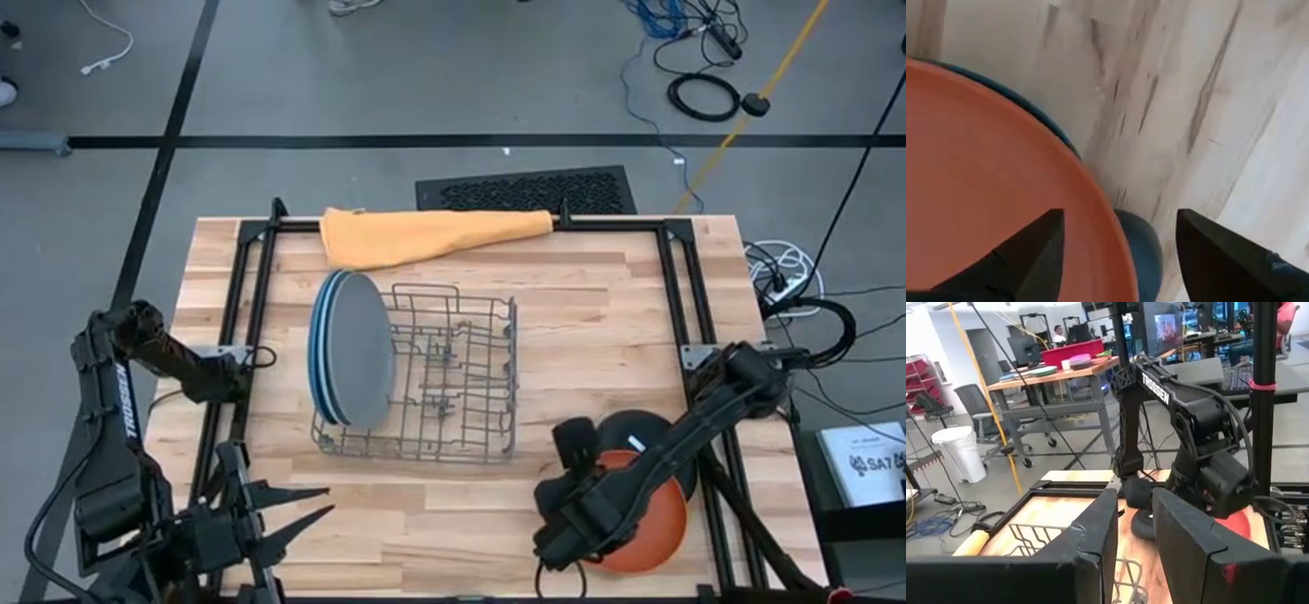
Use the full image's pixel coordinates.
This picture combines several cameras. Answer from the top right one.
fingertip approach distance the teal plate at [1143, 257] = 7.7 cm.
the teal plate at [1143, 257] L-R distance from jaws = 2.2 cm right.
